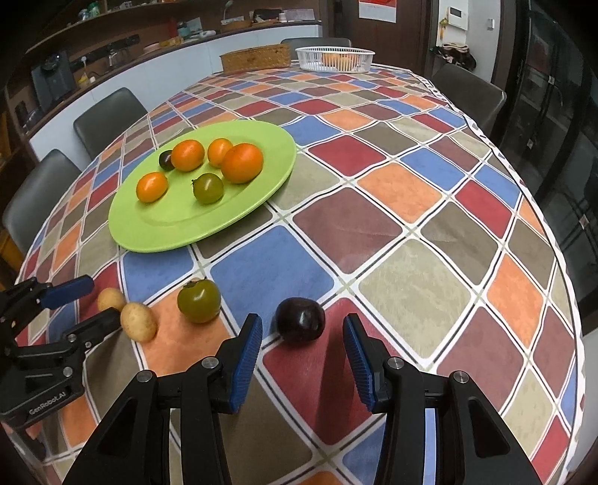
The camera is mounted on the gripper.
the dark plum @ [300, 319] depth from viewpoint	0.12 m
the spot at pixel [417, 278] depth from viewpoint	0.15 m
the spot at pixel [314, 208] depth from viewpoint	0.19 m
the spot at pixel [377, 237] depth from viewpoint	0.17 m
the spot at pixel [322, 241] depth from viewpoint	0.17 m
